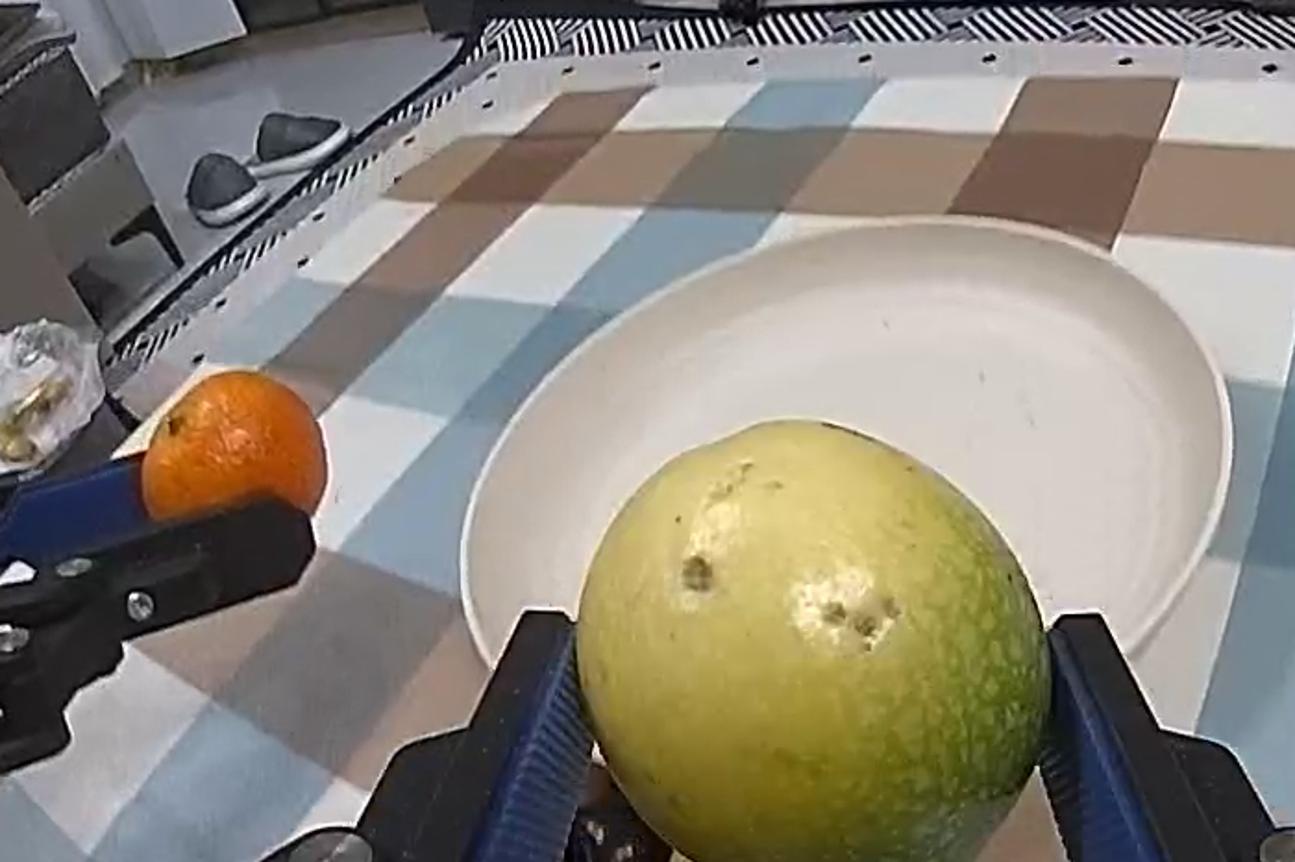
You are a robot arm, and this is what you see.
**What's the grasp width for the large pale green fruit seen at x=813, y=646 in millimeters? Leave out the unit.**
48

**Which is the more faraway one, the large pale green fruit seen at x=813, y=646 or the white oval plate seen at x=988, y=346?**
white oval plate

